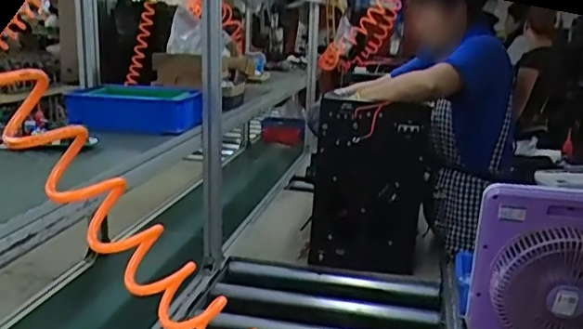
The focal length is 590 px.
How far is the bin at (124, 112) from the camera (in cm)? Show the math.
Edges: (65, 106), (202, 112)
Real span ~ 32.5 cm
Span in the image = sqrt((202 - 65)**2 + (112 - 106)**2) = 137 px
Depth = focal length * real span / span in the image = 590 * 32.5 / 137 = 140.0 cm
